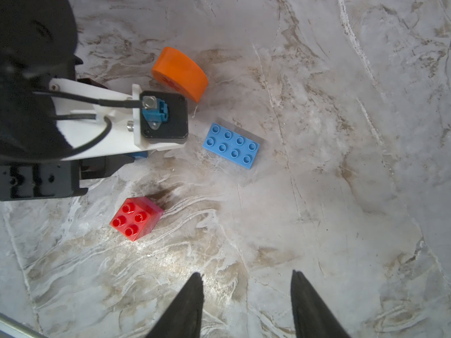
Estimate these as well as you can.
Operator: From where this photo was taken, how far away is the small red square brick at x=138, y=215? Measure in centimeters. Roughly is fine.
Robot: 21 centimeters
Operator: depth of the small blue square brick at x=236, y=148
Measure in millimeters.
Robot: 237 millimeters
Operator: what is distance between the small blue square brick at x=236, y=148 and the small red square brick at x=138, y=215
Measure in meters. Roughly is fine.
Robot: 0.13 meters
